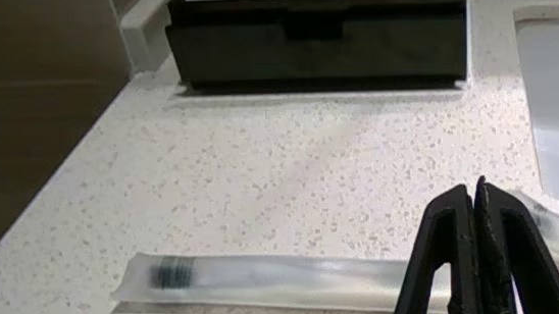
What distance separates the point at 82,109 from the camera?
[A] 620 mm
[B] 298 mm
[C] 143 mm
A
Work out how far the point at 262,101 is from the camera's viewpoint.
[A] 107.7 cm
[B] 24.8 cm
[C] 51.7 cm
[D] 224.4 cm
C
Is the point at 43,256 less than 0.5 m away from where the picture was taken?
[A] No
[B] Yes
B
